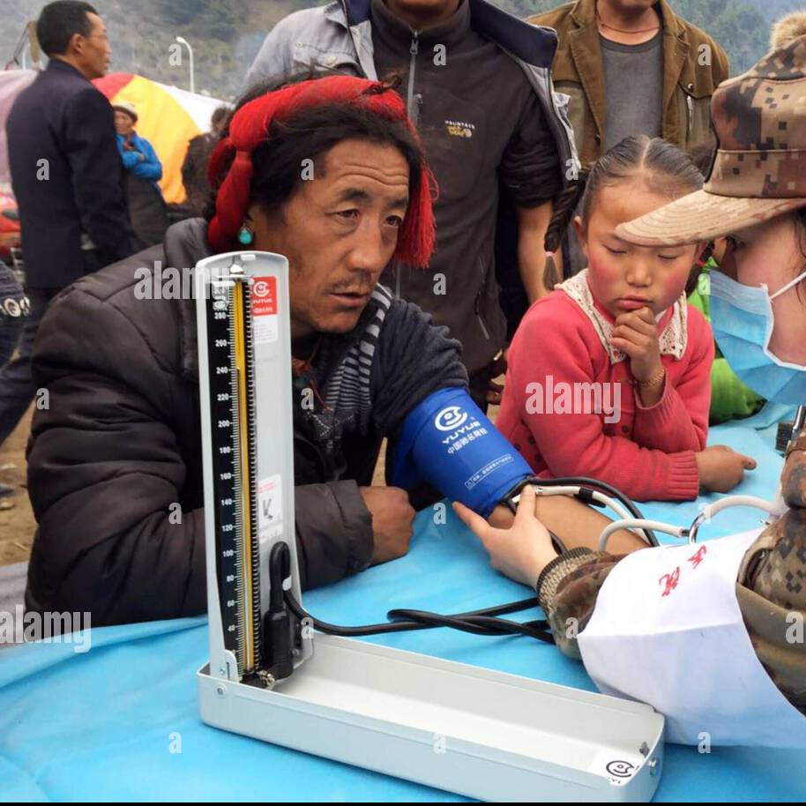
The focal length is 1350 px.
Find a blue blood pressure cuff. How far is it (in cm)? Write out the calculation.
Pixel: (458, 452)
Opposite edges: (406, 417), (512, 488)
Span in pixels = √((512 - 406)² + (488 - 417)²) = 128 px
True span ≈ 12.0 cm
Distance = focal length · true span / span in pixels = 1350 · 12.0 / 128 = 126.6 cm
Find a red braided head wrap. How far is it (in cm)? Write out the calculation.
Pixel: (286, 107)
Opposite edges: (217, 145), (430, 175)
Span in pixels = √((430 - 217)² + (175 - 145)²) = 215 px
True span ≈ 18.3 cm
Distance = focal length · true span / span in pixels = 1350 · 18.3 / 215 = 114.9 cm
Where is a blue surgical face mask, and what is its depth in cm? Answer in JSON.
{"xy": [756, 335], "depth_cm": 98.6}
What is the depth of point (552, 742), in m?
0.898
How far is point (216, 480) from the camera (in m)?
0.879
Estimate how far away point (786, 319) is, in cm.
94.8
